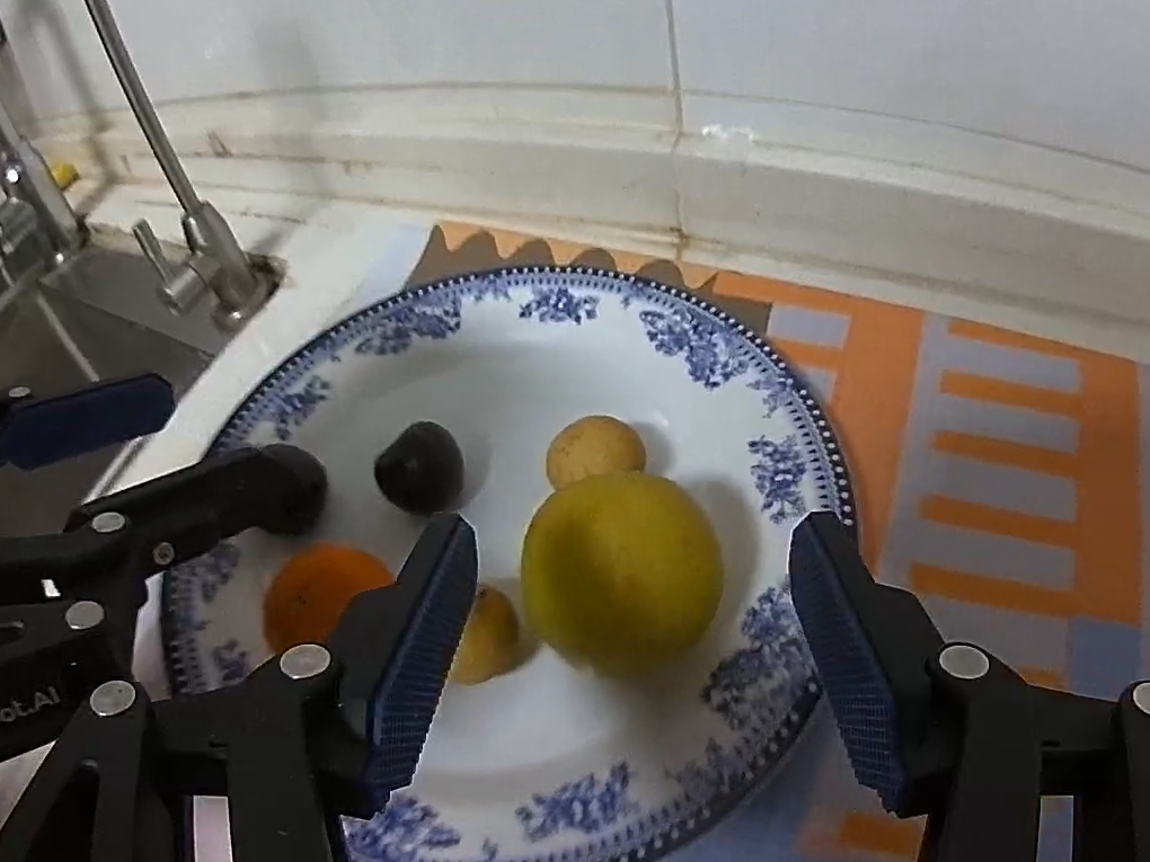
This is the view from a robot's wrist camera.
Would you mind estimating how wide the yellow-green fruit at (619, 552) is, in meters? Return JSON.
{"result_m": 0.045}

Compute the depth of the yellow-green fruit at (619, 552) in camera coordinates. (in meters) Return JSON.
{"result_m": 0.145}

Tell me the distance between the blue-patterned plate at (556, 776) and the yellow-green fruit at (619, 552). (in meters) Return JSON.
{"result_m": 0.061}

